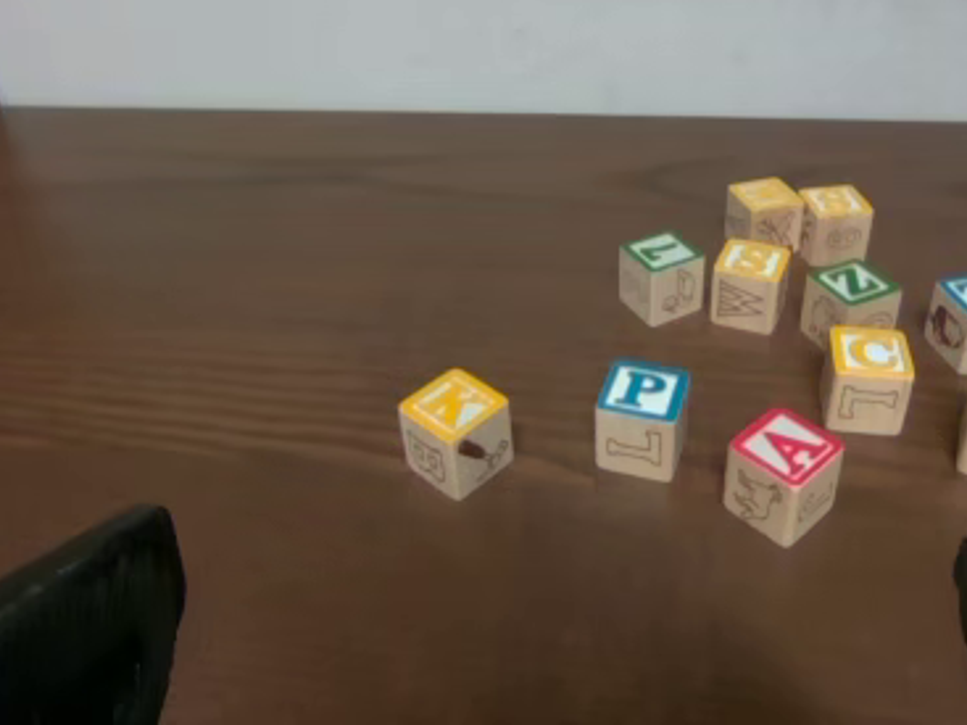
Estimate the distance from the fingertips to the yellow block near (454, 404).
about 22.7 centimeters
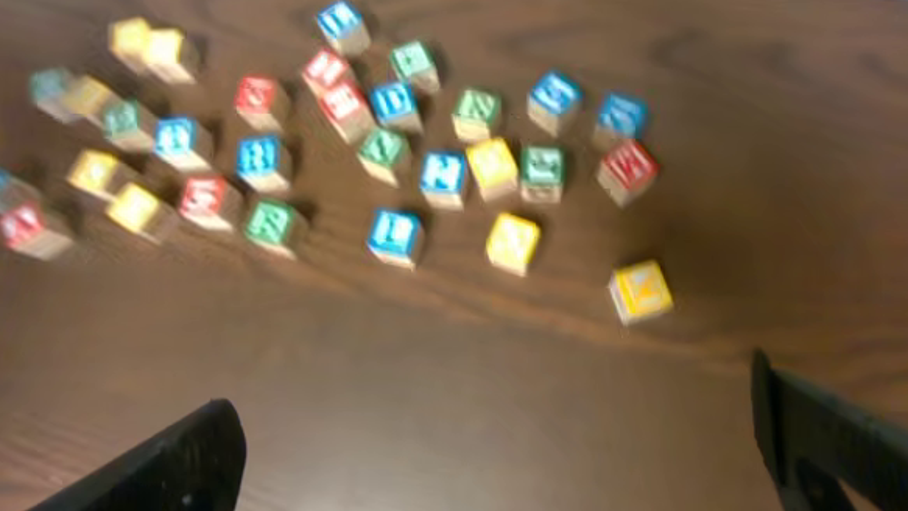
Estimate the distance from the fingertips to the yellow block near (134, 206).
about 40.6 centimeters
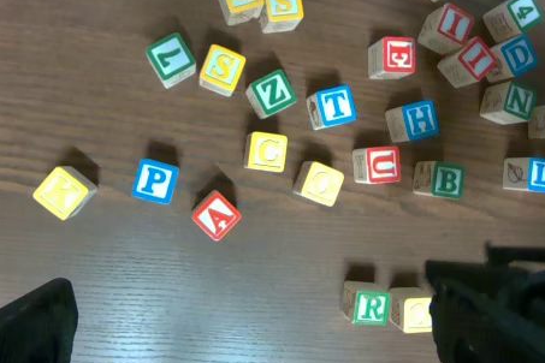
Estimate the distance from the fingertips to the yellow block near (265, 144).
about 22.9 centimeters
